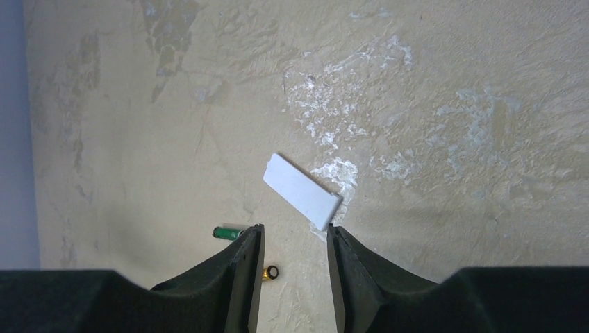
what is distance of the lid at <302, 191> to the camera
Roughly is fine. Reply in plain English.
The z-distance from the camera to the lid at <302, 191> is 20cm.
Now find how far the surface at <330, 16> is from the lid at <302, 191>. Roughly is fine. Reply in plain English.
The vector from the lid at <302, 191> to the surface at <330, 16> has a length of 11cm.
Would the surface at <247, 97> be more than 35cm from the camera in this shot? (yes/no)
no
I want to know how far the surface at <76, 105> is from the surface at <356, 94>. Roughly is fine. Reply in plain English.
The distance from the surface at <76, 105> to the surface at <356, 94> is 48cm.
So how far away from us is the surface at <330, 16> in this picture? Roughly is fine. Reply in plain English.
The surface at <330, 16> lies at roughly 19cm from the camera.
